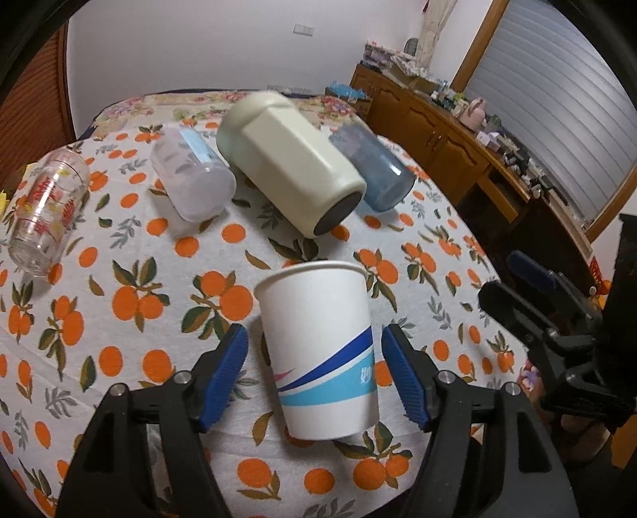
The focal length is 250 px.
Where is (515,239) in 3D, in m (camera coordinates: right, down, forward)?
(0.784, -0.100, 0.726)

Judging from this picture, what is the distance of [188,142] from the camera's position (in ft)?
0.547

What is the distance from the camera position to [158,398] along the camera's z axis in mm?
58

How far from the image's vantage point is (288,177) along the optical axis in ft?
0.572

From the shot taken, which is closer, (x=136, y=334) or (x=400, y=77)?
(x=136, y=334)

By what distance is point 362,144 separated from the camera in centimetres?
24.9

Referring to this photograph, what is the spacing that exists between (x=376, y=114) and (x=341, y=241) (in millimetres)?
1904

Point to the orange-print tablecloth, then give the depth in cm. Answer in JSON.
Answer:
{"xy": [131, 319], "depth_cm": 13.1}

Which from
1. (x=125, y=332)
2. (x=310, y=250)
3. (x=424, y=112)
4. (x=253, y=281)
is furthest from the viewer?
(x=424, y=112)

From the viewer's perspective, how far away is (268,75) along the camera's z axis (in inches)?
62.49

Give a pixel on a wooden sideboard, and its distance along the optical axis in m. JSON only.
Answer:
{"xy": [445, 136], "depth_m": 1.194}

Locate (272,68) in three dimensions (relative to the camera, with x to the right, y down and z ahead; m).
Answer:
(-0.373, -1.642, 1.543)

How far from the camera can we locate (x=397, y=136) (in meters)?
1.535

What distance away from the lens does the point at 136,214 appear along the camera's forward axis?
0.578 feet

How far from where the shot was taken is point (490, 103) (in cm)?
118.2

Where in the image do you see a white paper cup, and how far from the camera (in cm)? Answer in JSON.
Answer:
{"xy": [322, 347], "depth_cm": 10.1}

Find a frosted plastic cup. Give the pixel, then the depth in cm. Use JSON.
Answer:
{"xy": [191, 175], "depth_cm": 15.7}

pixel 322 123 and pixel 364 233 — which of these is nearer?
pixel 364 233

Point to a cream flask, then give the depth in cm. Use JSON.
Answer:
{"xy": [295, 163], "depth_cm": 17.3}

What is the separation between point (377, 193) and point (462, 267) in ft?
0.493

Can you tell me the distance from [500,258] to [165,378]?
1091 millimetres

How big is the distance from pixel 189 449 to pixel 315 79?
2.429 meters

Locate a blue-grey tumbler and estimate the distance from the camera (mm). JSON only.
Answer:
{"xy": [374, 167], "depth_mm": 241}
